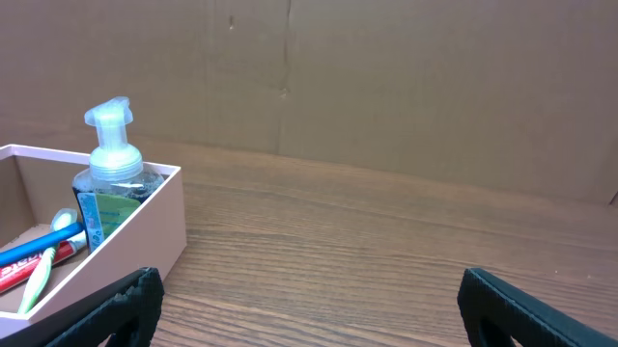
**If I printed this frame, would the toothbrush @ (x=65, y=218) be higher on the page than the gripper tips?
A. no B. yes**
B

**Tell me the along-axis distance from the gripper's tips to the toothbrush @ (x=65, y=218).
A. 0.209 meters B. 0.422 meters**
A

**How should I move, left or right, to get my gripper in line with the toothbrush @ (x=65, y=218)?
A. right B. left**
B

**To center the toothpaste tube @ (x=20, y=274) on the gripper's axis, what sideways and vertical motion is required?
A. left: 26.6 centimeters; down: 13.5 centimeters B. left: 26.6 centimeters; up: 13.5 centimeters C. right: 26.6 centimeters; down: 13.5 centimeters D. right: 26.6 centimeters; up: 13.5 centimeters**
A

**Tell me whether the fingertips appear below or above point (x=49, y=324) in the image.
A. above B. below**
A

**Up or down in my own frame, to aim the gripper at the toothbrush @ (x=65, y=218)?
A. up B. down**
B

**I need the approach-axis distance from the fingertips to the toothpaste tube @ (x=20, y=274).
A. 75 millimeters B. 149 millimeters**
B

